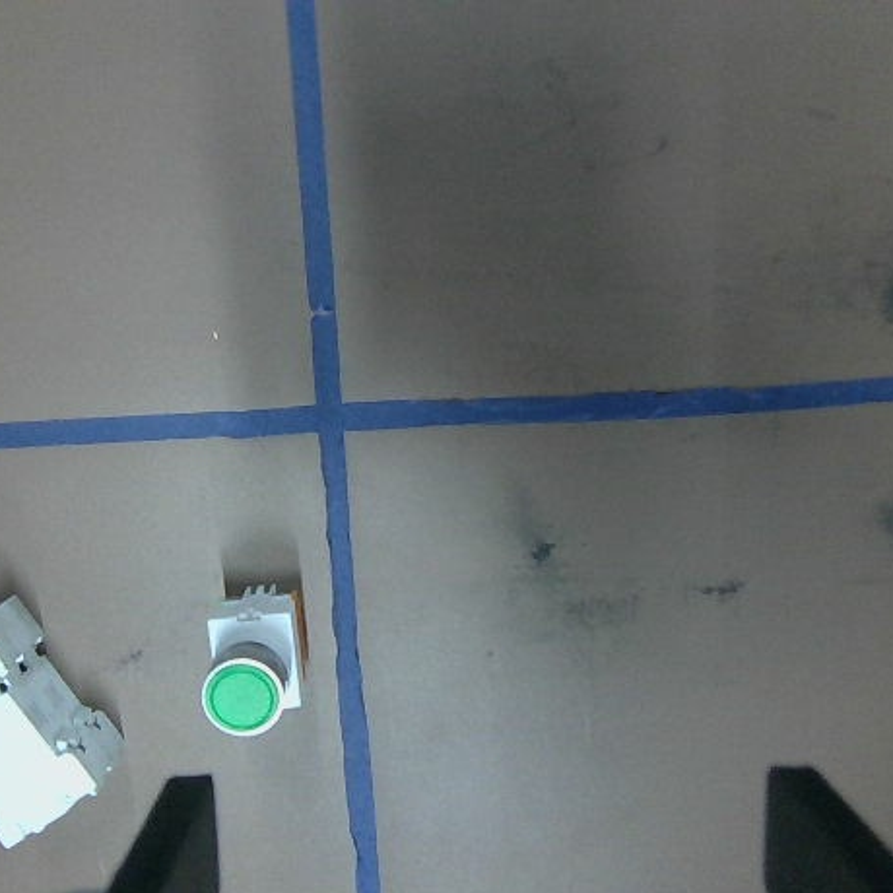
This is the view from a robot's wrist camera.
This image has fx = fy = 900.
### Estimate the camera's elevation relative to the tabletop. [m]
0.340

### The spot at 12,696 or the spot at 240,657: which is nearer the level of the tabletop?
spot at 12,696

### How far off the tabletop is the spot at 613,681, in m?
0.000

